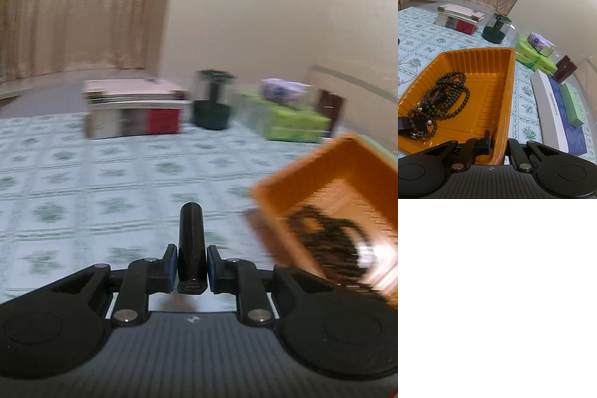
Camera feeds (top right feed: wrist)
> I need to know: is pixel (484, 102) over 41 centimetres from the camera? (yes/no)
no
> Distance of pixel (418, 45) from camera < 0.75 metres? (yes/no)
yes
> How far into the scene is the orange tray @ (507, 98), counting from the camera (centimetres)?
Close to 13.1 centimetres.
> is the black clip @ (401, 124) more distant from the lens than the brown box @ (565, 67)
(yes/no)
no
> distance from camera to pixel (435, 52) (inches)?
It's about 12.7 inches away.
